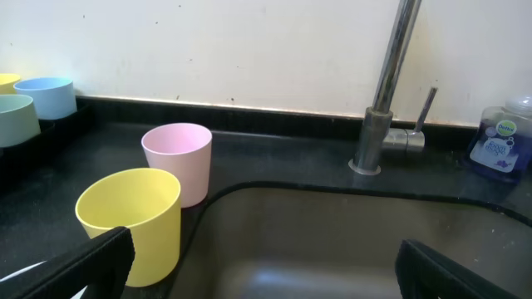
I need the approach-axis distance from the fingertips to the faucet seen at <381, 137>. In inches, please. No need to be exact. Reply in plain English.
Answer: Measured along the approach axis, the fingertips are short of the faucet seen at <381, 137> by 11 in.
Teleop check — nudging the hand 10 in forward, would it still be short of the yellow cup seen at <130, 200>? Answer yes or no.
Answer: no
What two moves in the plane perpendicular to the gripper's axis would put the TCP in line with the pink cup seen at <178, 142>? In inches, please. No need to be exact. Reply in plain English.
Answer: The sideways and vertical offset from the gripper's axis to the pink cup seen at <178, 142> is 4 in to the left and 3 in down.
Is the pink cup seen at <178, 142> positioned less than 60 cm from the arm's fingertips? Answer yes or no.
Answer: yes
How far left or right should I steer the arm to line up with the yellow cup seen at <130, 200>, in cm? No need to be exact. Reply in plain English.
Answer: To line the gripper up with the yellow cup seen at <130, 200>, it needs to move 13 cm to the left.
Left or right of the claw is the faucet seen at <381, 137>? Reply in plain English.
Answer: To line up with the faucet seen at <381, 137>, the gripper must shift right.
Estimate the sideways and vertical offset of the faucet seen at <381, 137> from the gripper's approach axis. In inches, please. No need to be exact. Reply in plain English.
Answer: The alignment correction needed for the faucet seen at <381, 137> in the gripper's frame is 6 in to the right and 3 in down.
